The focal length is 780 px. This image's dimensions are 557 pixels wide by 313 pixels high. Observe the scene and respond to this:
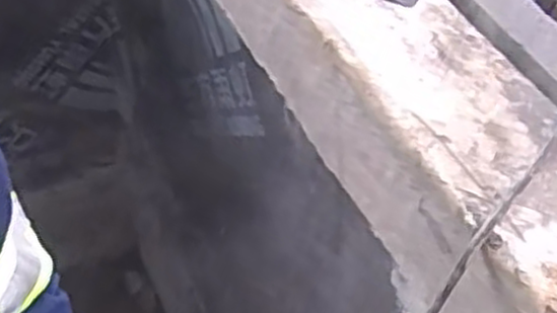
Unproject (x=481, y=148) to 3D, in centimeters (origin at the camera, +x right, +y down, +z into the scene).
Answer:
(14.3, -0.6, 54.1)

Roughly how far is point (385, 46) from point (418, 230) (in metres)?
0.150

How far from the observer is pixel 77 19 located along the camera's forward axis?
132.9 centimetres

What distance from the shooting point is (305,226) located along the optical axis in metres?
0.768

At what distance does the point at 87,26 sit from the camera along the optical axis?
1336mm

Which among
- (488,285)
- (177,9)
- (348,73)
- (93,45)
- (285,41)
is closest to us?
(488,285)

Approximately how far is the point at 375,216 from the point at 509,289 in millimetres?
167

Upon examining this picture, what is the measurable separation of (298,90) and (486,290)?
0.875ft

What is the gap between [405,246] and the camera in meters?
0.594

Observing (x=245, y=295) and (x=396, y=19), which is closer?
(x=396, y=19)

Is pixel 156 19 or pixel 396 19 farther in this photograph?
pixel 156 19

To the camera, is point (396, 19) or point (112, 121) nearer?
point (396, 19)

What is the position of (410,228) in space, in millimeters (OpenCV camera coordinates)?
(98, 54, 577)

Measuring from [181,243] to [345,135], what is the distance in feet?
2.391

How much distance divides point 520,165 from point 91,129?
44.32 inches

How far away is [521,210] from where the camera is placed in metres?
0.503

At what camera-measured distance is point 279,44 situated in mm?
695

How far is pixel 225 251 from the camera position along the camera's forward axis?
107.3cm

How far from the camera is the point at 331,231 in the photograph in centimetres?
71.4

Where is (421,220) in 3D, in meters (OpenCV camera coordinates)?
(0.103, 0.046, 0.557)

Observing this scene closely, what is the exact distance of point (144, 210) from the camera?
143.7 centimetres

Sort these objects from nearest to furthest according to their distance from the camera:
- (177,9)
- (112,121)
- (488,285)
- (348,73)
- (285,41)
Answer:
(488,285) < (348,73) < (285,41) < (177,9) < (112,121)

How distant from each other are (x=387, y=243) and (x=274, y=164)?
214mm
